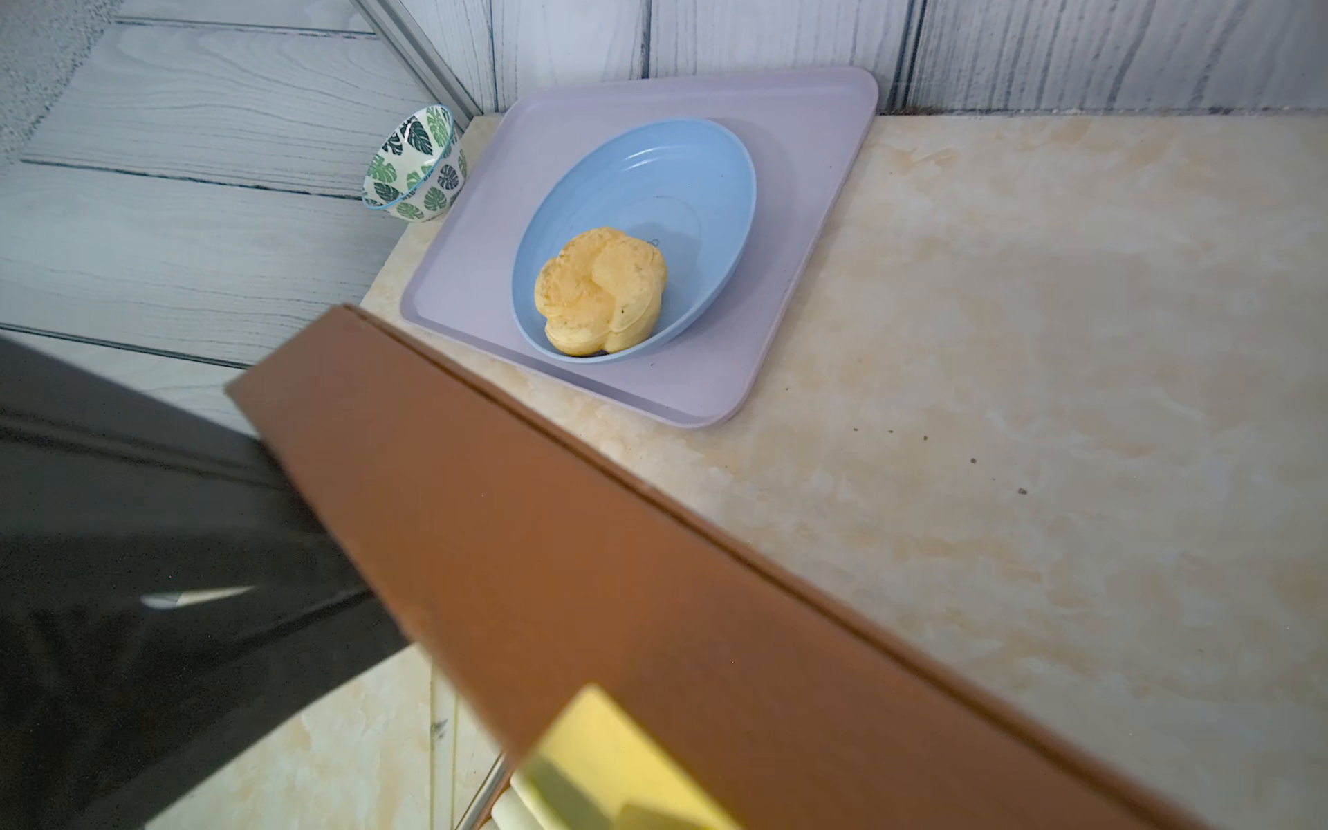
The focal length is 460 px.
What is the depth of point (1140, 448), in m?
0.199
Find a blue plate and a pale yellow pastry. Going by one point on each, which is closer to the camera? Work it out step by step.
Blue plate: at (666, 182), depth ~ 35.8 cm
Pale yellow pastry: at (602, 283), depth ~ 31.0 cm
Comparison: 31.0 < 35.8
Answer: pale yellow pastry
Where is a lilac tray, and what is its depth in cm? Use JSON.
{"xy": [799, 116], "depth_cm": 33.1}
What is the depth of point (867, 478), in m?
0.240
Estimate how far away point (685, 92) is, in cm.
39.1
